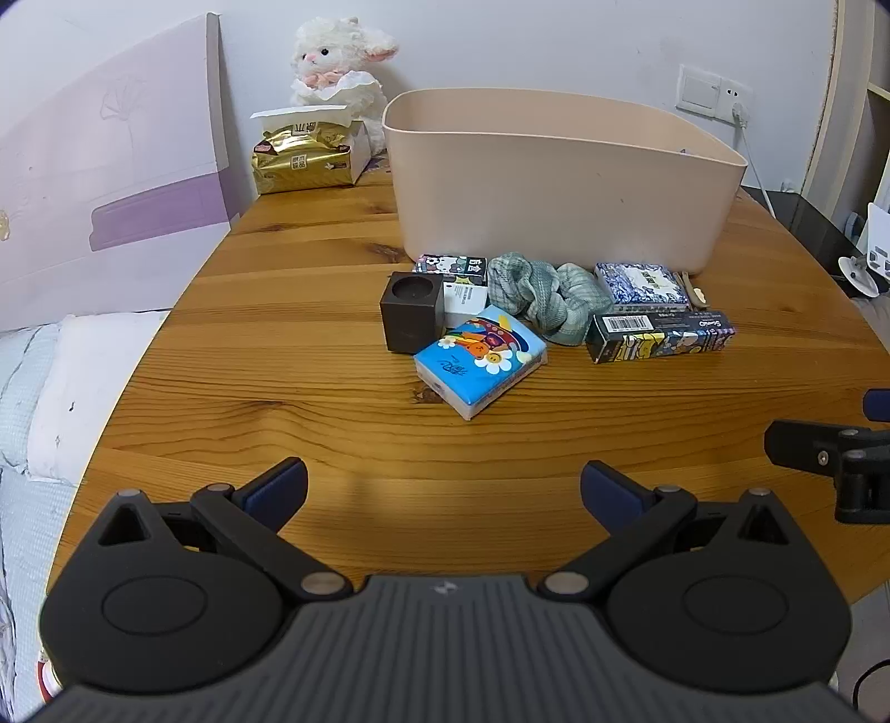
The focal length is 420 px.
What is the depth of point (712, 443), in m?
0.210
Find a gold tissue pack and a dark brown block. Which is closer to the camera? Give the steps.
Gold tissue pack: pixel (310, 147), depth ~ 44.3 cm
Dark brown block: pixel (412, 302), depth ~ 23.3 cm
Depths: 23.3 < 44.3
Closer: dark brown block
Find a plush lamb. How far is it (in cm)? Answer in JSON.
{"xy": [332, 54], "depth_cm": 43.9}
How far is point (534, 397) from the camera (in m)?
0.241
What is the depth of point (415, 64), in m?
0.541
